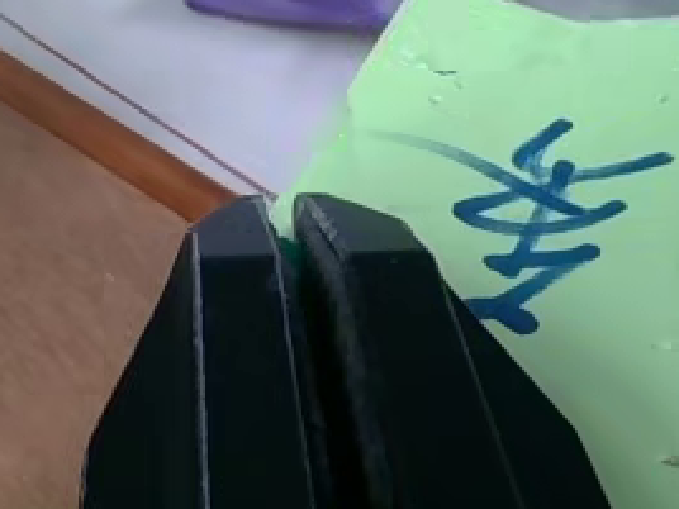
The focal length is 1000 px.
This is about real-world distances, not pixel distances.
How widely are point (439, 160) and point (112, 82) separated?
0.799 feet

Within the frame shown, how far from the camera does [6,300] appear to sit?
244 millimetres

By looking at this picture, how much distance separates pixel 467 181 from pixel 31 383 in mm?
142

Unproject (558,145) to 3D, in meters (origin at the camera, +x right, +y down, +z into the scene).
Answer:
(0.025, -0.013, 0.122)

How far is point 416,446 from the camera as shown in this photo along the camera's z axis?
6.5cm

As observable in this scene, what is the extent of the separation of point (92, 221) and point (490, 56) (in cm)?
16.7

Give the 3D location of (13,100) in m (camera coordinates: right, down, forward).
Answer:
(-0.106, -0.050, 0.313)

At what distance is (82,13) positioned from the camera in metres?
0.375

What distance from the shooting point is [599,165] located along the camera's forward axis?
0.119 meters

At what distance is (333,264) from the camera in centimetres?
8.5

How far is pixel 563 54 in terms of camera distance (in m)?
0.133

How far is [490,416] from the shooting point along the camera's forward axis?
6.9 centimetres

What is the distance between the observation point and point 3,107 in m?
0.309

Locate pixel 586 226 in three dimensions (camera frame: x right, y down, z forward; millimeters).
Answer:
(26, -3, 113)

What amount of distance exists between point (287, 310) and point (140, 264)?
196 mm

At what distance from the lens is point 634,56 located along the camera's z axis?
131 mm
